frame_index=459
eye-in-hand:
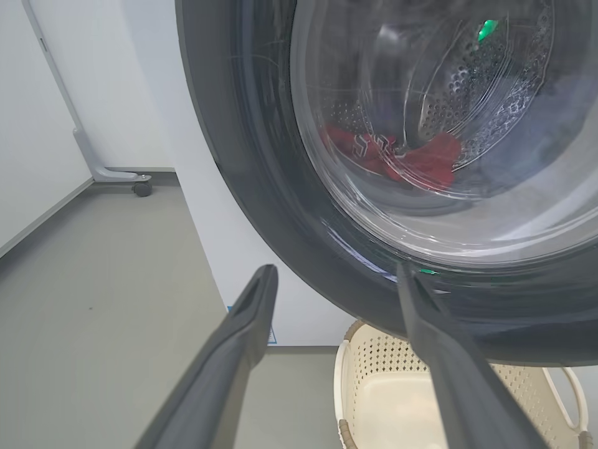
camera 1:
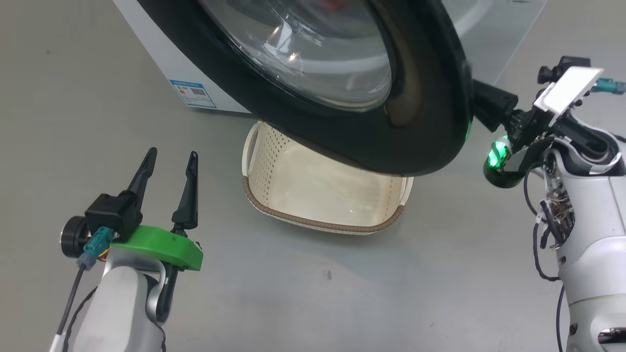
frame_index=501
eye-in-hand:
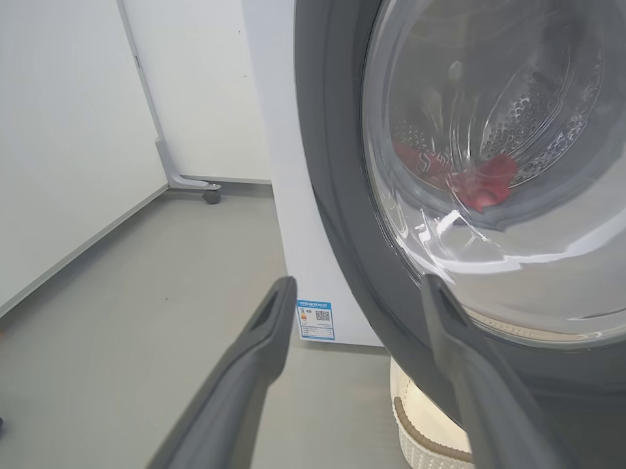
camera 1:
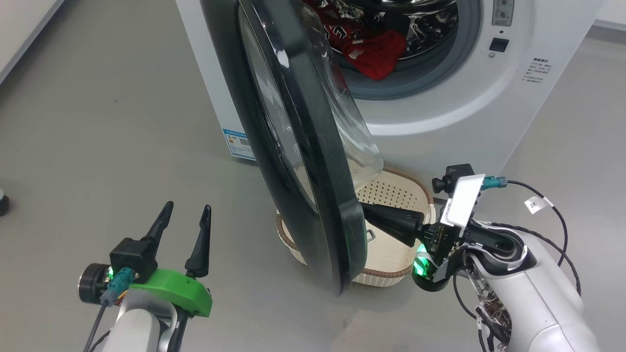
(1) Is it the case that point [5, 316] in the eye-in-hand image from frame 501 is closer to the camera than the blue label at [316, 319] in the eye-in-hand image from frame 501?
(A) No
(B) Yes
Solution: A
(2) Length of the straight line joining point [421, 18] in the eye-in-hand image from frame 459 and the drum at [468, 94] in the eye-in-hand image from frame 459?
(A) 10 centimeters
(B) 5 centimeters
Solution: A
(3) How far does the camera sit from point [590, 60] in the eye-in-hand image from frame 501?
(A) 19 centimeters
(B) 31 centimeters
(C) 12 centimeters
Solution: B
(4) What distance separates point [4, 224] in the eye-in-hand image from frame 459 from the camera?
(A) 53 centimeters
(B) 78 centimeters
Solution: B
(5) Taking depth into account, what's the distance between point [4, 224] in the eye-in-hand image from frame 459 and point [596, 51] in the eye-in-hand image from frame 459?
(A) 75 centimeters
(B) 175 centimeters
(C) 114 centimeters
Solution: C
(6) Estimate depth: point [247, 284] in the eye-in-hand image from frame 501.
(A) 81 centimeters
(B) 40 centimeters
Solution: A
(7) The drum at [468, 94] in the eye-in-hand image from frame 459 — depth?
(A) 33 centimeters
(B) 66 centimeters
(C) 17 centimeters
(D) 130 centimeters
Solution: A
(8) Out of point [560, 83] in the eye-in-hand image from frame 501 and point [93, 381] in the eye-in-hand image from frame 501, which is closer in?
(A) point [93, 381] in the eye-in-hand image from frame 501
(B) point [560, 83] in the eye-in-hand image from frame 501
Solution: B
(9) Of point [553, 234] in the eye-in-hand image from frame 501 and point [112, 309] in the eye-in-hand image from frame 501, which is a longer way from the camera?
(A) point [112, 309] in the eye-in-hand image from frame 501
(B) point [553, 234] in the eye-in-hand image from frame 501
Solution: A
